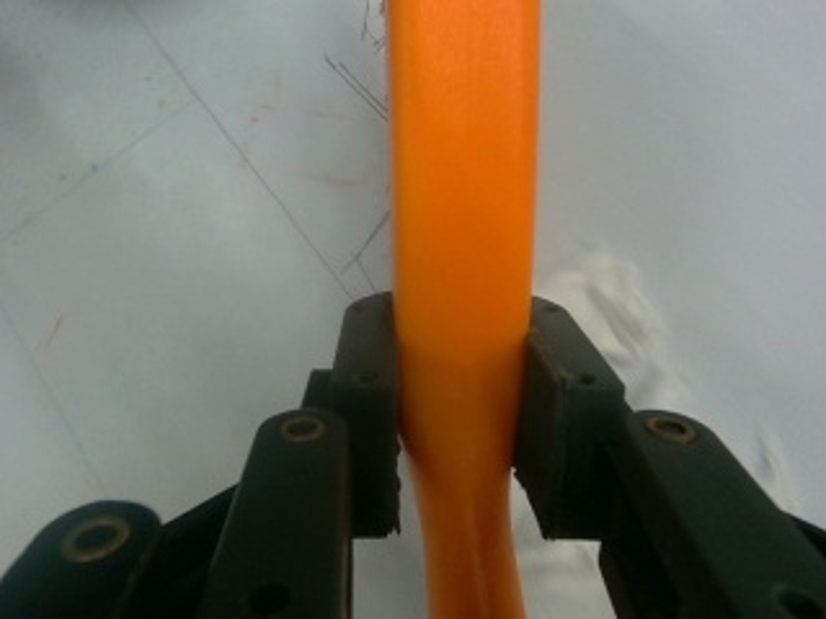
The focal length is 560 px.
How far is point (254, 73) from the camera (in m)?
0.191
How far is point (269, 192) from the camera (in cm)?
18.0
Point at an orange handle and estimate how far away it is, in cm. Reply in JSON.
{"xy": [465, 42], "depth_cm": 7.7}
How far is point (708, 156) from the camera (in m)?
0.163
